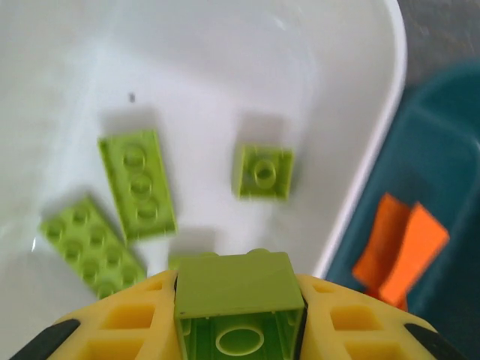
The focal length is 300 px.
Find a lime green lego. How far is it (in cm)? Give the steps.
Position in the image: (132, 157)
Edges: (126, 133), (149, 235)
Apparent size = sqrt((149 - 126)^2 + (235 - 133)^2) = 105 px
Physical size ≈ 6.2 cm
Distance = focal length * physical size / apparent size = 300 * 6.2 / 105 = 17.7 cm
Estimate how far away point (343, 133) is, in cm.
15.8
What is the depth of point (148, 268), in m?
0.193
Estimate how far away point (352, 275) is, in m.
0.232
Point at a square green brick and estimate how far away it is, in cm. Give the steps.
Position in the image: (262, 168)
Edges: (233, 170), (291, 175)
Apparent size = sqrt((291 - 233)^2 + (175 - 170)^2) = 58 px
Physical size ≈ 3.5 cm
Distance = focal length * physical size / apparent size = 300 * 3.5 / 58 = 18.1 cm
